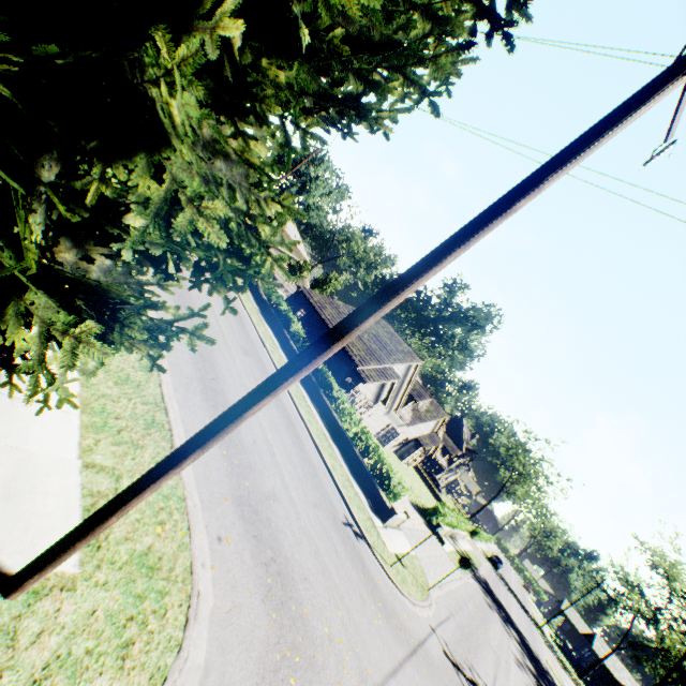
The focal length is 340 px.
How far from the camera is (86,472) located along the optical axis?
494cm

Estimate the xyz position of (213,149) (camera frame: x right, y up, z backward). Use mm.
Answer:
(-1214, 1819, -3225)

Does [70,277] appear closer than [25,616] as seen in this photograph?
Yes

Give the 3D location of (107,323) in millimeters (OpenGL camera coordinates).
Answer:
(-2300, 194, -3354)

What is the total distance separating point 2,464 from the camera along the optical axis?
4.09m

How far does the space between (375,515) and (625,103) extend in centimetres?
1666

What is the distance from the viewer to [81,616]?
12.3ft

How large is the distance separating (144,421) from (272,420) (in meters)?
6.65

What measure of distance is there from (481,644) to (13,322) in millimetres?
23356

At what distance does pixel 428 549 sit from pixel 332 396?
11.2 m

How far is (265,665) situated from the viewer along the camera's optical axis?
5.47 meters

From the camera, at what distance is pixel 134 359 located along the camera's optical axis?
7797mm

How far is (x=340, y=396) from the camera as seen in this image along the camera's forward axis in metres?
21.3

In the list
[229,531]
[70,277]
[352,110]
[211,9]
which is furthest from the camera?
[229,531]

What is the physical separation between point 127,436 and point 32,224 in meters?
4.52

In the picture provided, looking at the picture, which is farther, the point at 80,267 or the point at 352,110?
the point at 352,110

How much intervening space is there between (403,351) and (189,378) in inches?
825

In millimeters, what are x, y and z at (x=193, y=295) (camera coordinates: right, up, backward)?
(-6512, 2077, -14938)

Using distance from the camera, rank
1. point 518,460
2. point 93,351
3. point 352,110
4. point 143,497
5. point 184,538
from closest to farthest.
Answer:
1. point 93,351
2. point 143,497
3. point 352,110
4. point 184,538
5. point 518,460

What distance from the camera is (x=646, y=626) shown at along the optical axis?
51594 mm

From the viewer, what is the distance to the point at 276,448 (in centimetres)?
1159

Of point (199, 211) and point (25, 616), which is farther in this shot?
point (25, 616)

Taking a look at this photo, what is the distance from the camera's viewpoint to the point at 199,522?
6328mm
